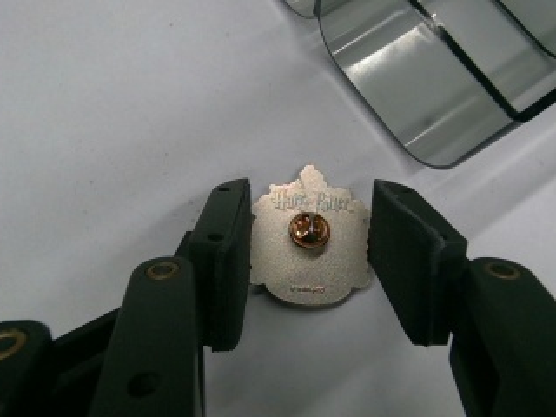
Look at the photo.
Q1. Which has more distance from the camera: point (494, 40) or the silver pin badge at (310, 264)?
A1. I think point (494, 40).

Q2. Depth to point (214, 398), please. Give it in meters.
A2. Point (214, 398) sits about 0.101 meters away.

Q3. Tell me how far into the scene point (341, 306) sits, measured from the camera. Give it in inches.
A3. The depth is 4.1 inches.

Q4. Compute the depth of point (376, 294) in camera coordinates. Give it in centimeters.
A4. Approximately 10.3 centimeters.

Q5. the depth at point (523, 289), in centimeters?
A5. I'd say 6.4 centimeters.

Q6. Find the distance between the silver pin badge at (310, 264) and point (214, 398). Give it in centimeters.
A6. Best guess: 4.5 centimeters.

